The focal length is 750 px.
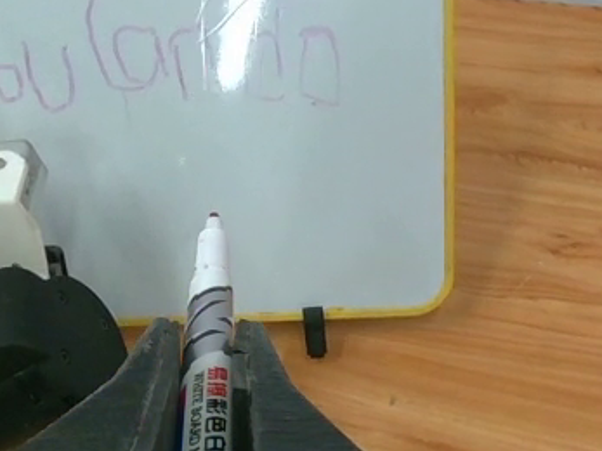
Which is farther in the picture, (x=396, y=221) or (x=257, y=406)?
(x=396, y=221)

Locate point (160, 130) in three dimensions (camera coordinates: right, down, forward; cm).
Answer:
(-8.5, -5.7, 44.5)

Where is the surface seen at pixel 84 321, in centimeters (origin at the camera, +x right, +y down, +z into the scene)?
(-8.6, 3.8, 28.8)

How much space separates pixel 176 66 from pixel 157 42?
18 millimetres

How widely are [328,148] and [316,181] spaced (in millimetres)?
21

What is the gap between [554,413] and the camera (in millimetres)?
460

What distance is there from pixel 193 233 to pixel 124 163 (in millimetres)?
60

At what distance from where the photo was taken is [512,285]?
1.693 ft

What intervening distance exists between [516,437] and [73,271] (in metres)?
0.289

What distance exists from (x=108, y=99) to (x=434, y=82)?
19.2cm

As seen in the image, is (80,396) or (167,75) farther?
(167,75)

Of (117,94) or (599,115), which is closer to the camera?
(117,94)

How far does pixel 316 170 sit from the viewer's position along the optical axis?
1.503 ft

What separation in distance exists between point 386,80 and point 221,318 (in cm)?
32.6

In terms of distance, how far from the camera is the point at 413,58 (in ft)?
1.440

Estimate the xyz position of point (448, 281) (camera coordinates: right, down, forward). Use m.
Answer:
(0.090, 0.035, 0.469)

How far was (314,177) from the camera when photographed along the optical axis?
0.459 metres

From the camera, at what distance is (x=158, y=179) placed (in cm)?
45.2

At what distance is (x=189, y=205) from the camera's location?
0.457 meters

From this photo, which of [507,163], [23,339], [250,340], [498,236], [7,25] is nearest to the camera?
[250,340]

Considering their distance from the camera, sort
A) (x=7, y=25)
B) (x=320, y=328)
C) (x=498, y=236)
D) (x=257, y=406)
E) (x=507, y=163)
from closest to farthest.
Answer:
1. (x=257, y=406)
2. (x=7, y=25)
3. (x=320, y=328)
4. (x=498, y=236)
5. (x=507, y=163)

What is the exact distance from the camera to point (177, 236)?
46.1cm

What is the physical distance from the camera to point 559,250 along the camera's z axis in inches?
20.96
